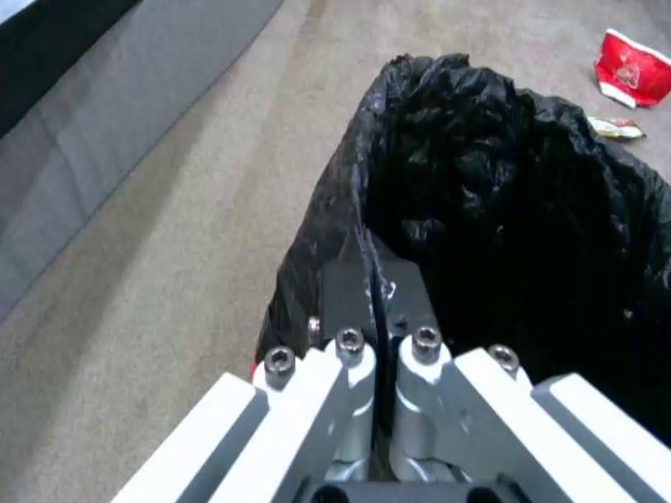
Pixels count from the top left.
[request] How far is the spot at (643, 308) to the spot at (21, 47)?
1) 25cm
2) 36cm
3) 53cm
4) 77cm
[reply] 3
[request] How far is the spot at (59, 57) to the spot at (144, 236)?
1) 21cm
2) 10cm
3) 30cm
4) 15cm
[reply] 1
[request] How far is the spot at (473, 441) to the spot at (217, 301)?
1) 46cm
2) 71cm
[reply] 1
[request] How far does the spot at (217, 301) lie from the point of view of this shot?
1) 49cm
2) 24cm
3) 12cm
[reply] 1
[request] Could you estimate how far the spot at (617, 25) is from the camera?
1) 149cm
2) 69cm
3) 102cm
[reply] 3
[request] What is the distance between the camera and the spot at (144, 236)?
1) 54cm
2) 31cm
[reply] 1
